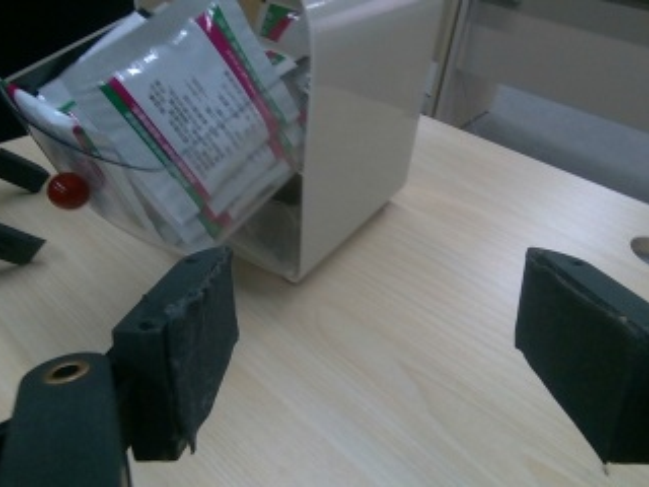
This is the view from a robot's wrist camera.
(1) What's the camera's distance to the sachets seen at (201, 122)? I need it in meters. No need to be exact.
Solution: 0.18 meters
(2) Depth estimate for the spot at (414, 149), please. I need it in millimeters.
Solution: 485 millimeters
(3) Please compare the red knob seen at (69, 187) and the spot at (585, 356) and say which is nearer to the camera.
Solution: the spot at (585, 356)
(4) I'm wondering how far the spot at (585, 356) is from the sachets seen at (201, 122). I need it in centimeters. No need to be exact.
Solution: 16 centimeters
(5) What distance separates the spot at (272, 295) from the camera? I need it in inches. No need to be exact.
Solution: 12 inches
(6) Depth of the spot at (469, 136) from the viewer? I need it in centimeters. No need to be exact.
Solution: 52 centimeters
